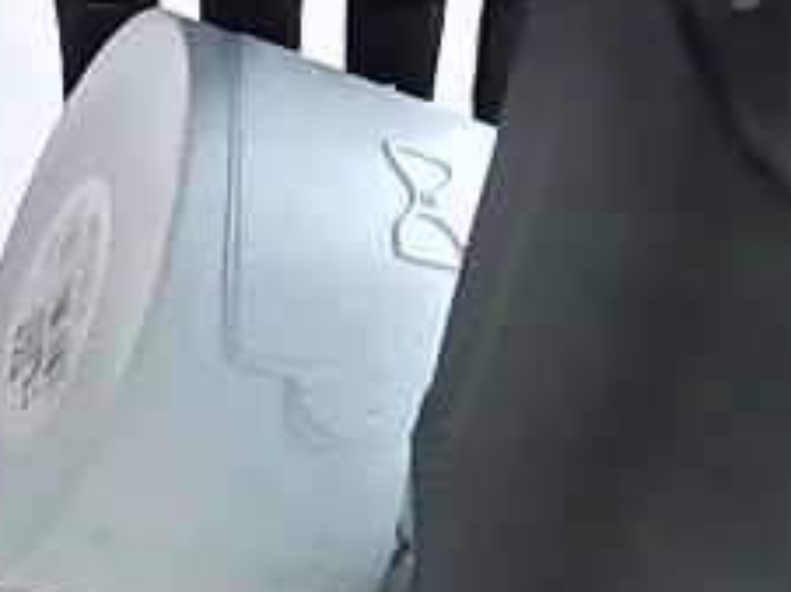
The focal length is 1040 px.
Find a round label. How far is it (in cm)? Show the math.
Pixel: (54, 310)
Edges: (11, 440), (97, 181)
Apparent span = √((97 - 11)² + (440 - 181)²) = 273 px
Actual span ≈ 3.1 cm
Distance = focal length × actual span / apparent span = 1040 × 3.1 / 273 = 11.8 cm
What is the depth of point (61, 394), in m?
0.112
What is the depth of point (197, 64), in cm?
11.1
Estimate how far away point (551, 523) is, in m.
0.061
